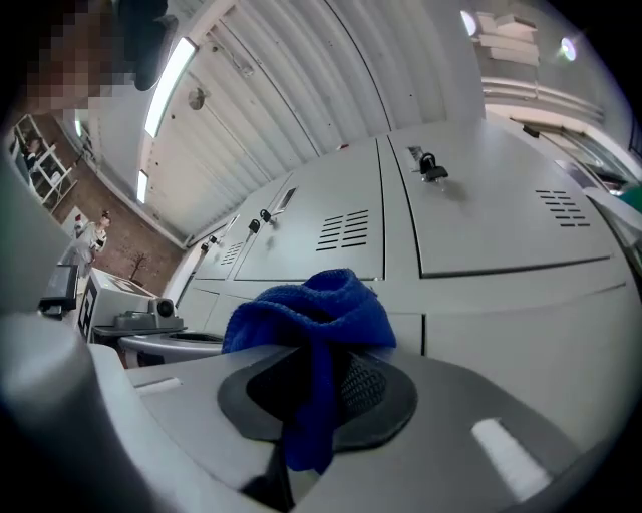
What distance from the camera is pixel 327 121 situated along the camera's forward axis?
3.579 feet

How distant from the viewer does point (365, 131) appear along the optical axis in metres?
1.100

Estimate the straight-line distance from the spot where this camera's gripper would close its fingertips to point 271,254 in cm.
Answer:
16.6

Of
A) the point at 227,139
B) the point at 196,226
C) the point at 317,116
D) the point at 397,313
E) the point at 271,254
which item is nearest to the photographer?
the point at 397,313

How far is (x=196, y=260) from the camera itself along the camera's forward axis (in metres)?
3.123

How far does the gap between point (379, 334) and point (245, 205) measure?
644 mm

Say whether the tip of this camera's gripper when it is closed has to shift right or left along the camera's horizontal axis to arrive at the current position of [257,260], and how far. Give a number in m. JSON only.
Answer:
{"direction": "left", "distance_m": 0.106}

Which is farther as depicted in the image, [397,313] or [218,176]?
[218,176]

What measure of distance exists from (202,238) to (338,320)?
4259 mm

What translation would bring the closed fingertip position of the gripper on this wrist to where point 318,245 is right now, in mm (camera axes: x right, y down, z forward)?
(4, -68, 92)

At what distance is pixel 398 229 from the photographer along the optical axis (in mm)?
149

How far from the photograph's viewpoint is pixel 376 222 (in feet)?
0.558

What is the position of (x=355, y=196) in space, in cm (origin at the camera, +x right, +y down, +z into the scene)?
(5.4, -9.4, 22.2)

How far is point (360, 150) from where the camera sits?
33.3 cm

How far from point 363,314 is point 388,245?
8.6 centimetres

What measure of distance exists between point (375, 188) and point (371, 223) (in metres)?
0.077

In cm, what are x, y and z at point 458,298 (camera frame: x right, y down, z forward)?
(10.0, 2.9, 8.5)

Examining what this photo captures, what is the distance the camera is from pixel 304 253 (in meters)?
0.203

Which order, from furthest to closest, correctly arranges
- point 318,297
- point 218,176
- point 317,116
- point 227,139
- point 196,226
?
1. point 196,226
2. point 218,176
3. point 227,139
4. point 317,116
5. point 318,297

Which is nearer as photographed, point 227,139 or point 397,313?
point 397,313

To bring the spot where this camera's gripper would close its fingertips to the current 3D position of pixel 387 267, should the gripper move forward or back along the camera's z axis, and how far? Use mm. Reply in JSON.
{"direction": "forward", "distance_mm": 26}

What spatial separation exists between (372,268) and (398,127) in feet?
5.122

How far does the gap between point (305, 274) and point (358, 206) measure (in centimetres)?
11.9

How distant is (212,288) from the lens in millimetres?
295

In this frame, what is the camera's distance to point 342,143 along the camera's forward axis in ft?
4.073

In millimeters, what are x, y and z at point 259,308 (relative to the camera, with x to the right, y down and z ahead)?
(-39, 32, 90)

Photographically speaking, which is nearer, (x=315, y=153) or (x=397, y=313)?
(x=397, y=313)
